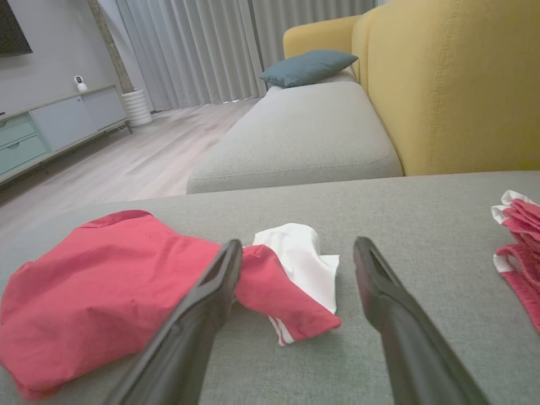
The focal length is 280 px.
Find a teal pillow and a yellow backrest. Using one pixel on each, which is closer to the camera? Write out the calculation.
Teal pillow: pixel (300, 71), depth ≈ 157.4 cm
Yellow backrest: pixel (482, 71), depth ≈ 45.2 cm
Compare the depths: 45.2 < 157.4
Answer: yellow backrest
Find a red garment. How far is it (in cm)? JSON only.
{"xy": [89, 300], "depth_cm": 24.5}
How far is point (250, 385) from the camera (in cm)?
21.8
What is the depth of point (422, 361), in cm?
6.4
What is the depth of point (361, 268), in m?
0.096
